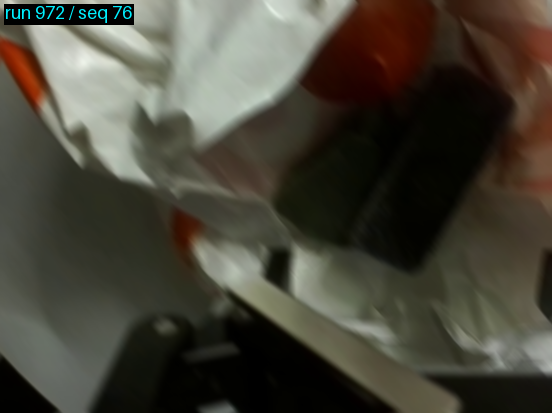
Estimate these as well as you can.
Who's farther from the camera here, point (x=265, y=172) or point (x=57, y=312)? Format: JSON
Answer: {"result": "point (x=57, y=312)"}
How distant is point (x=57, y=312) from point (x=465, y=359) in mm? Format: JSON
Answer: {"result_mm": 371}
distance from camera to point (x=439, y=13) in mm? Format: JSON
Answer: {"result_mm": 245}
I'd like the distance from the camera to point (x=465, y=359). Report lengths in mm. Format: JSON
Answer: {"result_mm": 287}
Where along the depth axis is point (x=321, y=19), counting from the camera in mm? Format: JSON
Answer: {"result_mm": 189}
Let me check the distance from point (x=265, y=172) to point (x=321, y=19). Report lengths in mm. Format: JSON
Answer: {"result_mm": 169}
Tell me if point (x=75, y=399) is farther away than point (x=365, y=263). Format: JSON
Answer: {"result": true}
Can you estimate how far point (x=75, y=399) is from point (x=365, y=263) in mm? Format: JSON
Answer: {"result_mm": 382}
